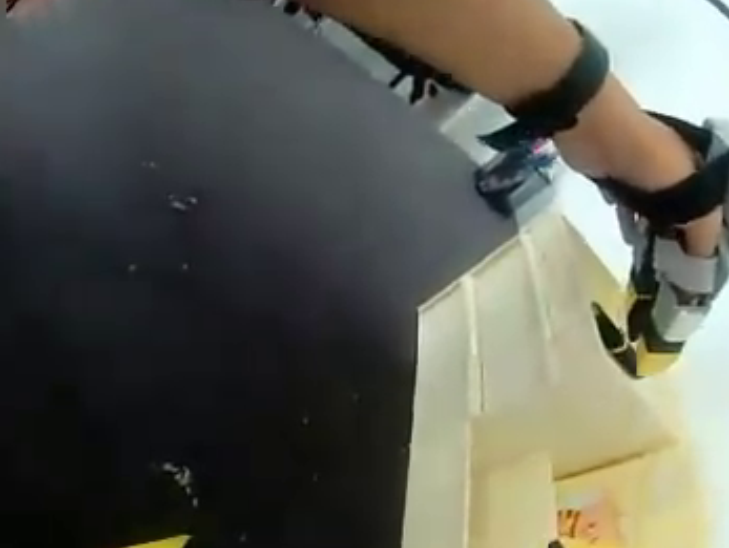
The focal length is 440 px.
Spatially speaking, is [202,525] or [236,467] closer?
[202,525]

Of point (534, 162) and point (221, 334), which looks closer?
point (221, 334)

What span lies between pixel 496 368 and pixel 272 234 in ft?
0.60

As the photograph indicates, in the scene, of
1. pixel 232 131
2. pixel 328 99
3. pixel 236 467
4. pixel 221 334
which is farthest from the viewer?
pixel 328 99

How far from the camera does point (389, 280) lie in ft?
1.25

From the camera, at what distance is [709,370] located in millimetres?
312

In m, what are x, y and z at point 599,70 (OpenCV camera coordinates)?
(0.098, -0.092, 0.158)

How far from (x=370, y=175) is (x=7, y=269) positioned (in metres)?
0.36

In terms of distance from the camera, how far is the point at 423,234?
47.1 cm

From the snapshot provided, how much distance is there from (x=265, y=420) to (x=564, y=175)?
64.2cm

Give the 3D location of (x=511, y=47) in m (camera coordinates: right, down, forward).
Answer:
(0.055, -0.090, 0.150)

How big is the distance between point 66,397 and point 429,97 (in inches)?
54.78

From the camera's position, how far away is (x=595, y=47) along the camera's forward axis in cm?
15.8

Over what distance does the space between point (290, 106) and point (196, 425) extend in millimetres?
355

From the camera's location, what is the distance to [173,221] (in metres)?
0.27

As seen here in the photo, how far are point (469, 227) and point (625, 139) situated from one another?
1.298 feet

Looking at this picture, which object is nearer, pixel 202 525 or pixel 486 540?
pixel 202 525

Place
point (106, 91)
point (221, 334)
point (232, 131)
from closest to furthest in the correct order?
point (221, 334), point (106, 91), point (232, 131)

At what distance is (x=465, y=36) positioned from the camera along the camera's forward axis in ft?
0.48

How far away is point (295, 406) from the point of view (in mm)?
248

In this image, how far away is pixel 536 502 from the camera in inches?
9.58

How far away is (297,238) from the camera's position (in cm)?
33.5

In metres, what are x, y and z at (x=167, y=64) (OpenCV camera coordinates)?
(-0.183, -0.203, 0.356)
